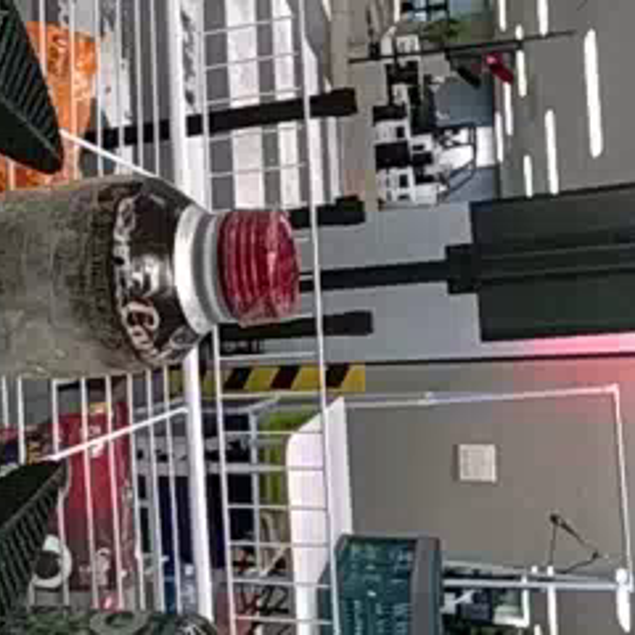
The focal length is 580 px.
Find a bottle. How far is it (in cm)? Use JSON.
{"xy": [70, 281], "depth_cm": 16.6}
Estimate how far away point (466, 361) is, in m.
1.995
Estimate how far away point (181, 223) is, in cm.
17.9
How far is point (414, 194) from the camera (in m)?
9.072
